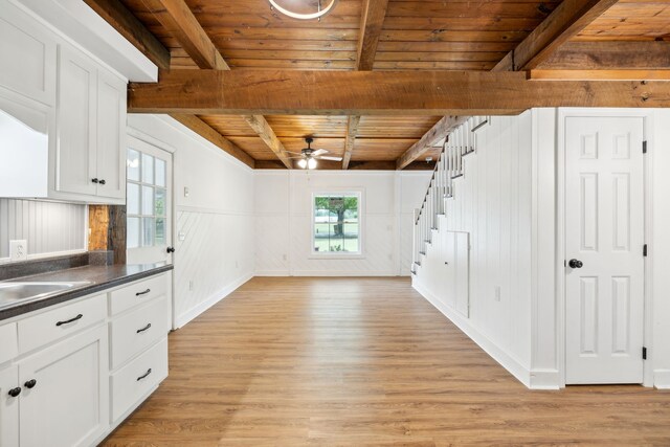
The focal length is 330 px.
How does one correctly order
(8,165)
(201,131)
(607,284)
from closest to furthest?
1. (8,165)
2. (607,284)
3. (201,131)

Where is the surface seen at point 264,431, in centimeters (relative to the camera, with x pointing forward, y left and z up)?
(207, 44, -130)

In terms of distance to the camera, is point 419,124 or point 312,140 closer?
point 419,124

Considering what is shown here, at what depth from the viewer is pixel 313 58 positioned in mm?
2834

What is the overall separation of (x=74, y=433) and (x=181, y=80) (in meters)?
2.40

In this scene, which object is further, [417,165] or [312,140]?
[417,165]

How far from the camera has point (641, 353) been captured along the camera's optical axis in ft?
8.67

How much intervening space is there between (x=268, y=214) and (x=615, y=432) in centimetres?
671

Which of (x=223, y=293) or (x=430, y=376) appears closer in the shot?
(x=430, y=376)

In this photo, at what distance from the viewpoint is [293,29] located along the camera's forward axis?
242cm

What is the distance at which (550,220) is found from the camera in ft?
8.62

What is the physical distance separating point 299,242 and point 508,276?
17.5 feet

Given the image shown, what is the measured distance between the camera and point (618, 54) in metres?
2.64

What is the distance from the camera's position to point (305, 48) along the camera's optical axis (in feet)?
8.80

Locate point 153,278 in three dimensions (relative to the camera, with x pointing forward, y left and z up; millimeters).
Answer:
(2348, 1283, -392)

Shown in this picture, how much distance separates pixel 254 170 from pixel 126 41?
5415 millimetres

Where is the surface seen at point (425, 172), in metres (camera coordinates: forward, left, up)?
(7.63, -2.08, 1.18)

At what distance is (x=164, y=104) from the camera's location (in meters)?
2.63

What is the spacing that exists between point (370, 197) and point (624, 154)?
5292 millimetres

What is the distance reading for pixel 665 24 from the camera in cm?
238

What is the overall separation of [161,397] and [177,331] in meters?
1.53

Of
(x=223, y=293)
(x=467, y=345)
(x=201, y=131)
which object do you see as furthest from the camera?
(x=223, y=293)

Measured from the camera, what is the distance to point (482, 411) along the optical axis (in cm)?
228
